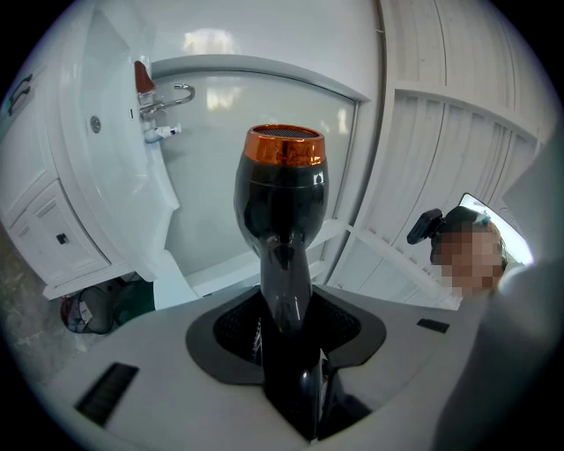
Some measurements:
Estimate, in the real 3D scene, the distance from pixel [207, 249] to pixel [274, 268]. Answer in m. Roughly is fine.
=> My estimate is 1.3 m.
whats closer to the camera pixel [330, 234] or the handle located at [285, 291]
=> The handle located at [285, 291] is nearer.
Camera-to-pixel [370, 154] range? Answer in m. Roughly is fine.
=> 1.4 m, roughly.
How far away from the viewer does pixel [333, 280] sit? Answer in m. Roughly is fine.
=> I'd estimate 2.9 m.
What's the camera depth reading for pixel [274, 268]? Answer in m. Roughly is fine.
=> It's about 0.1 m away.
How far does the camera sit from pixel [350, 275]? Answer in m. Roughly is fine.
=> Its depth is about 2.5 m.
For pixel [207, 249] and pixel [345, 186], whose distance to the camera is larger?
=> It would be pixel [345, 186].
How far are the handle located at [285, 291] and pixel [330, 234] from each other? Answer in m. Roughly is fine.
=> 2.0 m
